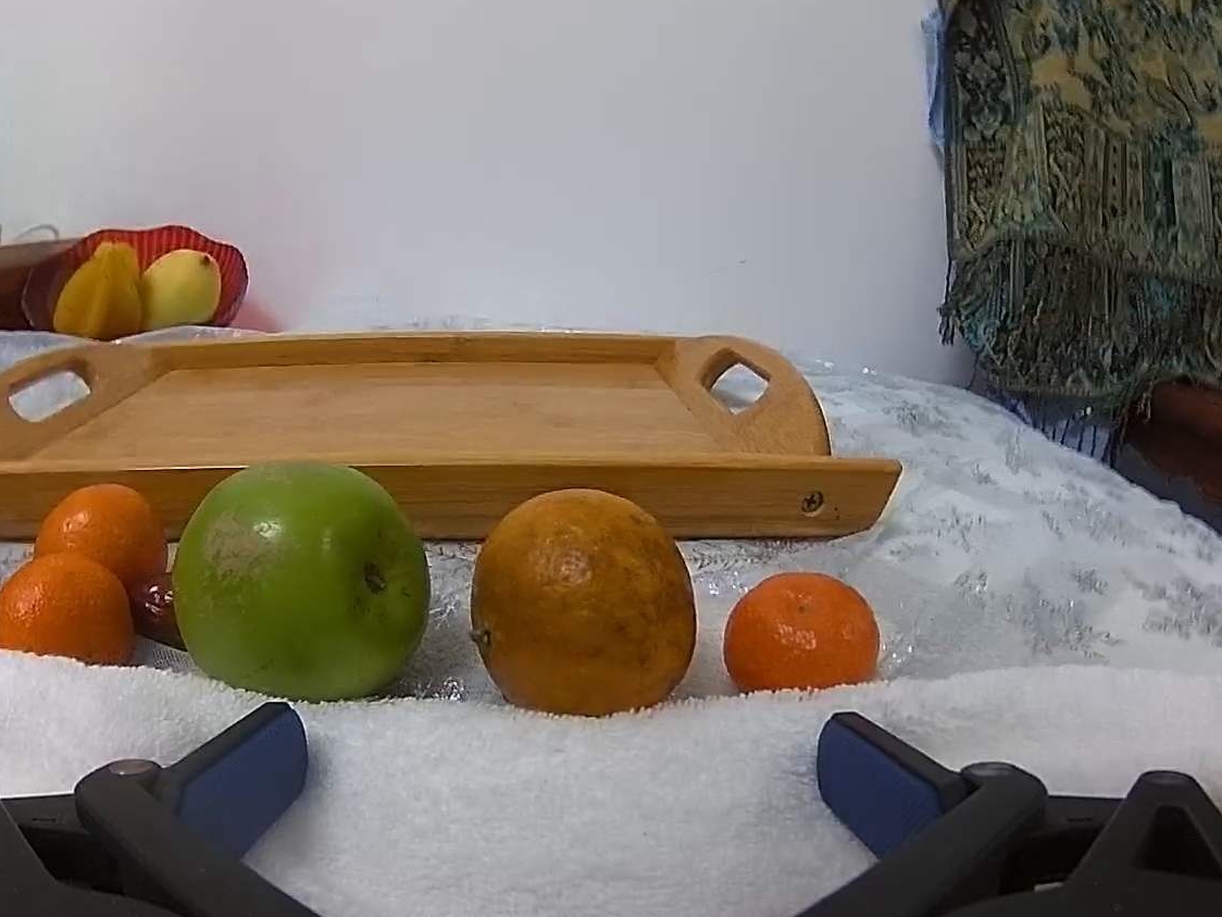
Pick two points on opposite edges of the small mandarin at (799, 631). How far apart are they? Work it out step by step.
Physical span ≈ 3.6 cm
Opposite edges: (724, 634), (879, 628)
Span in the image = √((879 − 724)² + (634 − 628)²) = 155 px
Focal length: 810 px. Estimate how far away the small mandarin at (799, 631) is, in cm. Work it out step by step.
Depth = focal length × physical span ÷ span in the image = 810 × 3.6 ÷ 155 = 18.8 cm
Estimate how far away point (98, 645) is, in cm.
16.8
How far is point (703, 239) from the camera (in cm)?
76.4
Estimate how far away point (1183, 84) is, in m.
0.567
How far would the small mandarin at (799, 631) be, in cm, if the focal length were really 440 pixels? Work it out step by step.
Depth = focal length × physical span ÷ span in the image = 440 × 3.6 ÷ 155 = 10.2 cm
